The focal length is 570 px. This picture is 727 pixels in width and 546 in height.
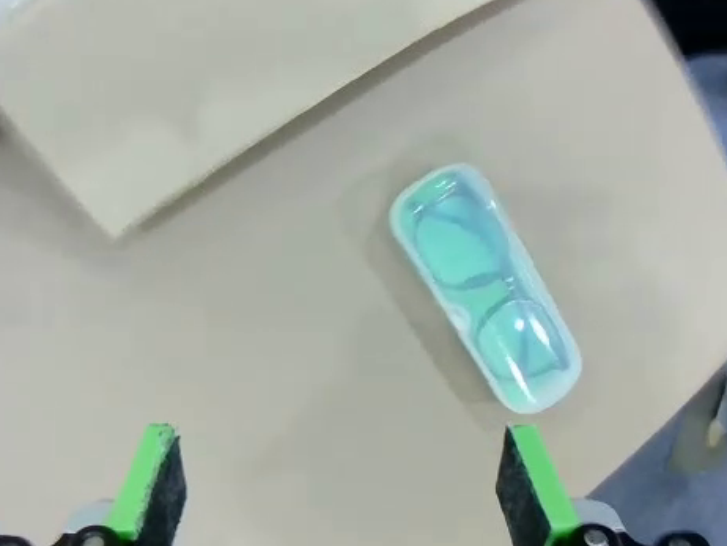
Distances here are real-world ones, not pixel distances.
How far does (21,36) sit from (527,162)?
294mm

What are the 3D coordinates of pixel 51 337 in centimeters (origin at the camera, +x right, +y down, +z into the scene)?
(-18.1, 3.6, 29.4)

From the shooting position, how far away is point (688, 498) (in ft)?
5.165

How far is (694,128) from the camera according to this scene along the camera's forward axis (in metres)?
0.380

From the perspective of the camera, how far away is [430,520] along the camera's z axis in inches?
14.05

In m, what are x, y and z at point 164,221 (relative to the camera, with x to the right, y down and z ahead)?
(-0.111, -0.029, 0.304)

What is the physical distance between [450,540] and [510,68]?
32.0 cm

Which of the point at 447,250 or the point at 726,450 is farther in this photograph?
the point at 726,450

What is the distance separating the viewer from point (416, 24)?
11.58 inches

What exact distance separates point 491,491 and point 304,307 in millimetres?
183

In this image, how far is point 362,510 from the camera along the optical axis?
1.133 ft

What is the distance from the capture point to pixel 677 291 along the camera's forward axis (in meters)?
0.387

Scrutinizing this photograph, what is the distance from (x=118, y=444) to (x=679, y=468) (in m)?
1.768

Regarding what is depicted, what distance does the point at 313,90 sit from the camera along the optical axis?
28.7 centimetres

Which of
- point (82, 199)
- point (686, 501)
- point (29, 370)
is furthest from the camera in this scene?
point (686, 501)

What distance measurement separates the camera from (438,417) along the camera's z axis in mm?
350

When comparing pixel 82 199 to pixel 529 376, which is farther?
pixel 529 376

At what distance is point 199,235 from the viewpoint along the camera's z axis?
308mm

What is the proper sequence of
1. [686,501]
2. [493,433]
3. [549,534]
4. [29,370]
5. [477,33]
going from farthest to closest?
[686,501] > [493,433] > [477,33] > [29,370] > [549,534]

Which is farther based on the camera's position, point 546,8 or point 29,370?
point 546,8

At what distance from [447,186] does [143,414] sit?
22.1 cm

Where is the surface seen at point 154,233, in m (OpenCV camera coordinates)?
(-0.116, -0.022, 0.303)

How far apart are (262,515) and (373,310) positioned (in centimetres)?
14.7
